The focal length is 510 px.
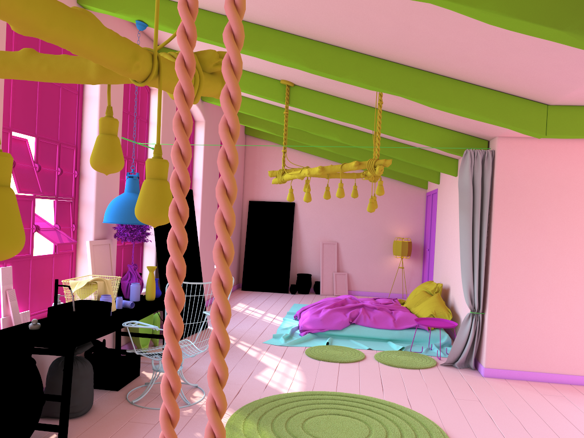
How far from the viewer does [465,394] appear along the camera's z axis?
5.49 meters

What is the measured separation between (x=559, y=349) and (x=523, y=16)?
479cm

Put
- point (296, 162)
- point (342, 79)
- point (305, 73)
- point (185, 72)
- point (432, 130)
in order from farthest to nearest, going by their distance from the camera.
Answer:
point (296, 162), point (432, 130), point (305, 73), point (342, 79), point (185, 72)

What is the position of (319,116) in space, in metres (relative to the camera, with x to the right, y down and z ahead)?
(0.46, -1.83, 8.50)

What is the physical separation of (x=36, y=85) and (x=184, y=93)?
5.17 metres

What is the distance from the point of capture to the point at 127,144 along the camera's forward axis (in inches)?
264

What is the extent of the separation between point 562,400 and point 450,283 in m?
3.28

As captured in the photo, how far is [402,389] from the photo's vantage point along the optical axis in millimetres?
5586

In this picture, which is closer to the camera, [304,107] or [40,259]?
[40,259]

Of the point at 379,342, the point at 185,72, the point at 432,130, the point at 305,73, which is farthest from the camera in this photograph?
the point at 379,342

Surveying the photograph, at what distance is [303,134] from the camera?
34.8 ft

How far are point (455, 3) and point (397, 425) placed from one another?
346 centimetres

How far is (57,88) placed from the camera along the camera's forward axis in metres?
5.12

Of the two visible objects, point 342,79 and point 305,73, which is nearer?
point 342,79

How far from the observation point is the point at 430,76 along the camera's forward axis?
15.0 ft

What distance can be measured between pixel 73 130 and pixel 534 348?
5.88 meters

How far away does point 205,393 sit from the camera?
16.8ft

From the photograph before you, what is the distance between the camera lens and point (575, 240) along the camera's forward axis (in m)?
6.03

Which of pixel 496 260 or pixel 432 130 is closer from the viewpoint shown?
pixel 496 260

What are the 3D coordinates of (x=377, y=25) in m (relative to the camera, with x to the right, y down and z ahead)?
(0.66, -1.54, 3.91)

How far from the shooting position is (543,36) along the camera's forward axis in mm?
2640

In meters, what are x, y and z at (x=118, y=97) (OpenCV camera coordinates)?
(-2.04, -1.50, 5.95)

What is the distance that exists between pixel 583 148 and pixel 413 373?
11.1ft
